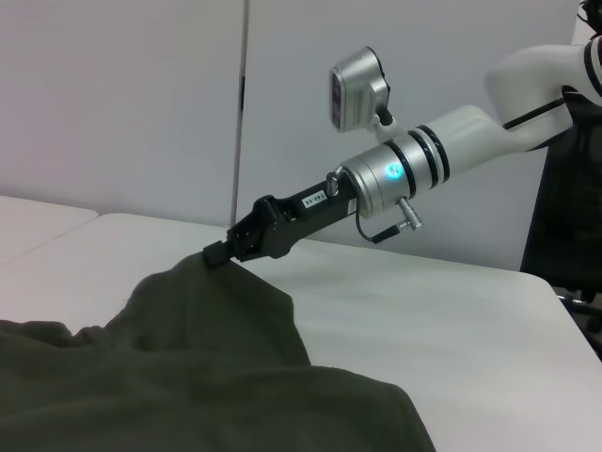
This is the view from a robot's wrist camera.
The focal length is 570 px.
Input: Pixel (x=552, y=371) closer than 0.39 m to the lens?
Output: No.
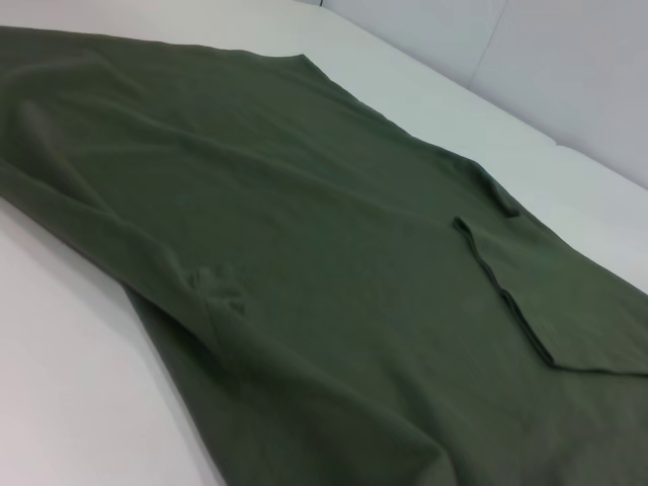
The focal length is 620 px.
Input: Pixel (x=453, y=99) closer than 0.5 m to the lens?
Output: No.
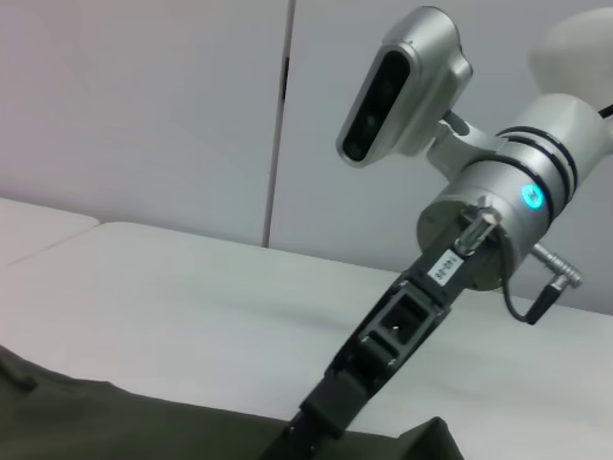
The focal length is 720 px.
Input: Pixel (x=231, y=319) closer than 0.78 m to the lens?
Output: Yes.
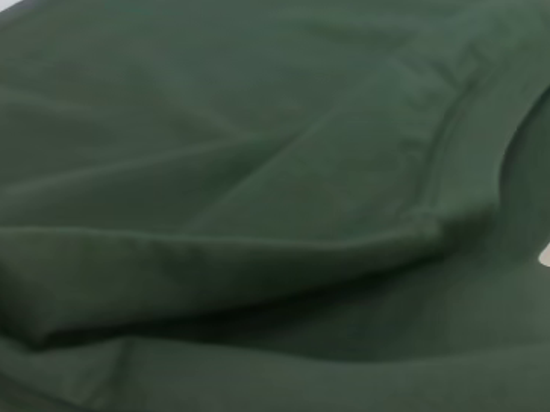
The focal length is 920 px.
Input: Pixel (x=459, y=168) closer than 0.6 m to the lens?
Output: Yes.
